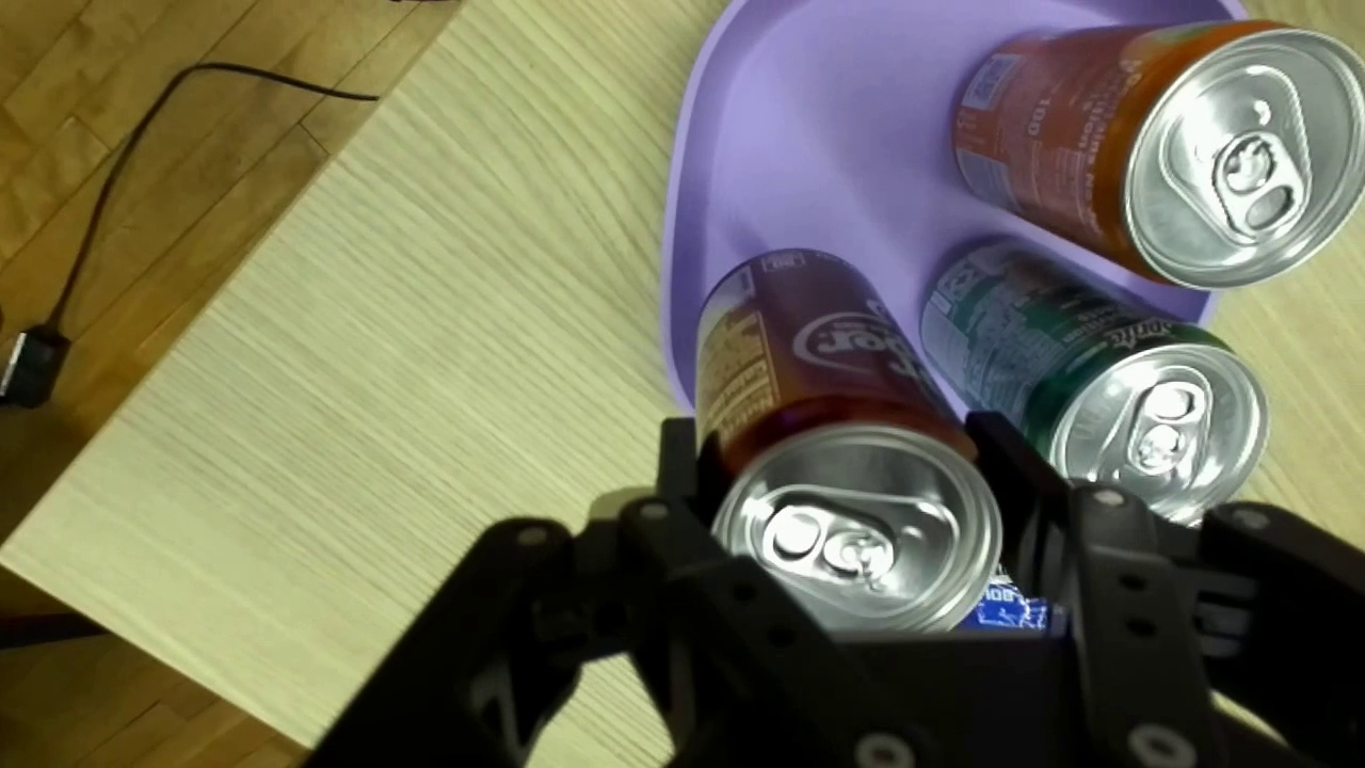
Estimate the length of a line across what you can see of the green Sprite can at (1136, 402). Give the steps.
True span ≈ 10.5 cm
Edges: (924, 307), (1259, 457)
Span in the image = √((1259 − 924)² + (457 − 307)²) = 367 px
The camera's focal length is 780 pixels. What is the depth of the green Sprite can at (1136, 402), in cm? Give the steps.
Depth = focal length × true span / span in the image = 780 × 10.5 / 367 = 22.3 cm
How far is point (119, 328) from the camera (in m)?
1.037
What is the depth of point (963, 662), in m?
0.090
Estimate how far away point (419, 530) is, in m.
0.324
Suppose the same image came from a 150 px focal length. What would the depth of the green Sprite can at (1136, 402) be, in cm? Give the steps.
Depth = focal length × true span / span in the image = 150 × 10.5 / 367 = 4.3 cm
